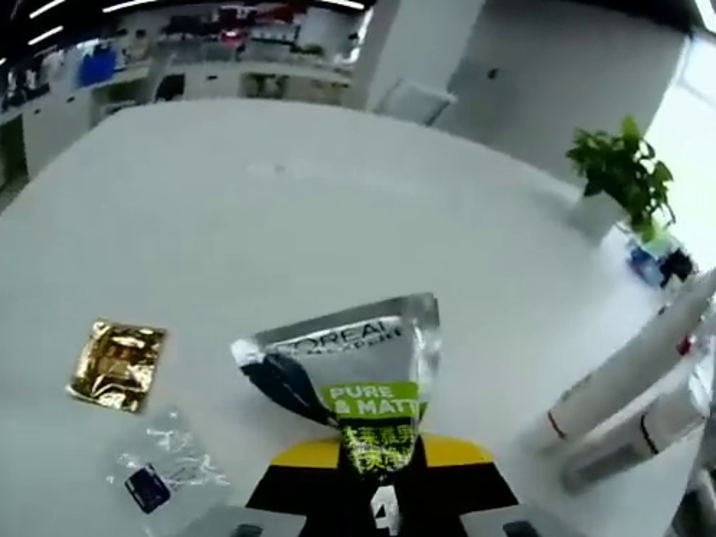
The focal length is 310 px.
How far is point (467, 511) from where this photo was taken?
53 mm

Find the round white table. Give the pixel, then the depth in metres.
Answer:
(241, 212), 0.305 metres

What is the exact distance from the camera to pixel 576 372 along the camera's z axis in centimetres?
24.6

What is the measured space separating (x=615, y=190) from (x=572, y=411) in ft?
2.446

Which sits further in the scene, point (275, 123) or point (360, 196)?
point (275, 123)

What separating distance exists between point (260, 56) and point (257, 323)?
4.681 metres

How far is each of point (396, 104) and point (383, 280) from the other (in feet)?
3.082

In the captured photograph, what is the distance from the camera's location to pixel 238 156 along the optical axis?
419 mm

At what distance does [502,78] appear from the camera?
227.7cm

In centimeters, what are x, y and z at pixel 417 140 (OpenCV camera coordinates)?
(15.5, -35.3, 77.1)

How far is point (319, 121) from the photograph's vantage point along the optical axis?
679 millimetres

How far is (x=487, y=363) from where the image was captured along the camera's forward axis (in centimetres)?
22.8

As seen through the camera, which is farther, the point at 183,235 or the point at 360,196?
the point at 360,196

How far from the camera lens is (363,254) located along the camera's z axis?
0.973 ft

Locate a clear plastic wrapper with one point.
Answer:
[169,464]

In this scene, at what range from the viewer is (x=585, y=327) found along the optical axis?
0.313 metres

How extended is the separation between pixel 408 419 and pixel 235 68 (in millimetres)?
2415

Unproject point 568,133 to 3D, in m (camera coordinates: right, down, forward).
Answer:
(1.645, -1.156, 1.849)

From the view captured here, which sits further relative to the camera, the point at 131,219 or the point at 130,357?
the point at 131,219

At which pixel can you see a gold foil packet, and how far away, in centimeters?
[118,366], 14.6 centimeters
